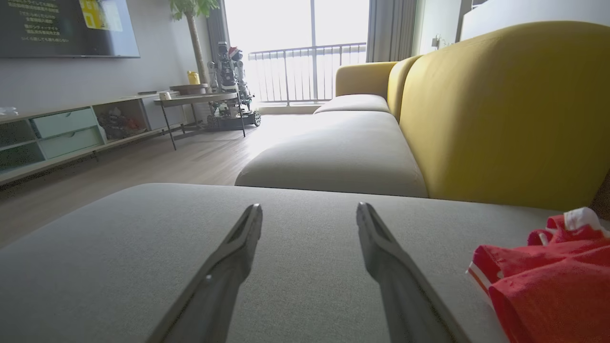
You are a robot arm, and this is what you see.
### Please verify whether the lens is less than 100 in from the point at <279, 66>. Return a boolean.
False

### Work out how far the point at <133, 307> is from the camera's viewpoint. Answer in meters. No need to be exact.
0.25 m.

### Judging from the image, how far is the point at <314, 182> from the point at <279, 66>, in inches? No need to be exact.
148 in.

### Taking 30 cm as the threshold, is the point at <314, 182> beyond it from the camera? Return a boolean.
True

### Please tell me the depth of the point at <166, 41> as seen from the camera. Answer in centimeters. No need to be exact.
284 cm.

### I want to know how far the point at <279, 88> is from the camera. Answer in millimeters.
3966 mm.

